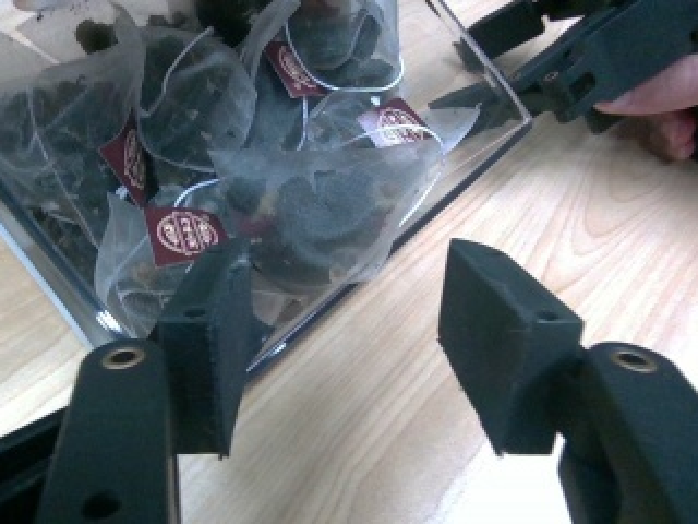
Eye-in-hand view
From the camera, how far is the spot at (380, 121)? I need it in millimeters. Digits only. 144
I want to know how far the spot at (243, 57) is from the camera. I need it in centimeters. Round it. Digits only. 13
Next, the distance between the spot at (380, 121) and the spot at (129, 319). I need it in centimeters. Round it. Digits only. 9
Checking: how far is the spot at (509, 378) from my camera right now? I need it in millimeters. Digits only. 81
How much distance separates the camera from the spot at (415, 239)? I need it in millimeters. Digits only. 216
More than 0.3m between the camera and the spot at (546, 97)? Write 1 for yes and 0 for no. 0
